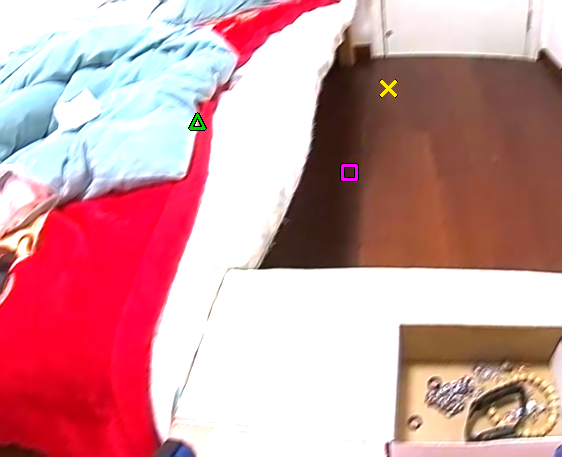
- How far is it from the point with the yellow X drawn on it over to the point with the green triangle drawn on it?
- 53.8 inches
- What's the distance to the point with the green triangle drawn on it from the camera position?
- 31.6 inches
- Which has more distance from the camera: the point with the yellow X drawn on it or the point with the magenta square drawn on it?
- the point with the yellow X drawn on it
